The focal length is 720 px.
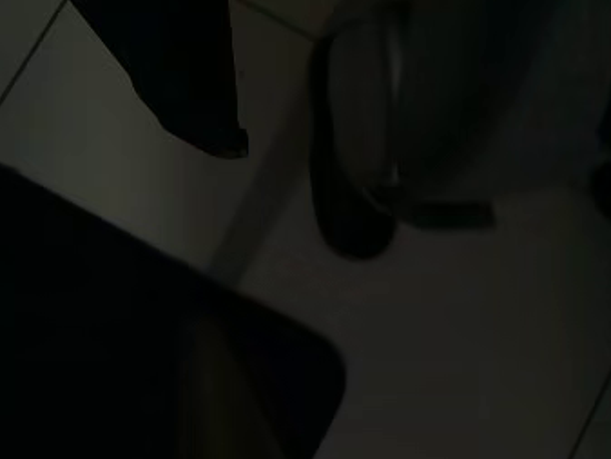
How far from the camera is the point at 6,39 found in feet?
2.108

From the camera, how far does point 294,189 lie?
620 mm

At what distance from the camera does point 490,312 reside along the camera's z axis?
615mm

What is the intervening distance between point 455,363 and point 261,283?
0.181m

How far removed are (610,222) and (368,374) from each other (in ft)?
0.823

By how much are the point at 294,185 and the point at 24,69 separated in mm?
255

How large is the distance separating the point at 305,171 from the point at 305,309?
118 mm

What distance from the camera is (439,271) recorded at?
0.616m

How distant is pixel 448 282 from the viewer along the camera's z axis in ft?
2.020

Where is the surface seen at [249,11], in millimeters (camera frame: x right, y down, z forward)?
(-48, -189, 629)

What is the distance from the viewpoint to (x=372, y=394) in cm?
61.5

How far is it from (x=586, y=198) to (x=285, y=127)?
271 mm

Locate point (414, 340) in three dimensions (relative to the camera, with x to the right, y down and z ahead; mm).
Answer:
(94, 95, 615)

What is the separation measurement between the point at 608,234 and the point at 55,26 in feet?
1.695

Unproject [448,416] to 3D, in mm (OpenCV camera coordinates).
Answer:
(124, 162, 614)

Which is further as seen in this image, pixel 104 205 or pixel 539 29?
pixel 104 205

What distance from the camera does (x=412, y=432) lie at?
0.614 meters

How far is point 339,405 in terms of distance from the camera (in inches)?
24.23

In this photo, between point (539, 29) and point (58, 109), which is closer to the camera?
point (539, 29)

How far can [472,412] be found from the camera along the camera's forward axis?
614 millimetres
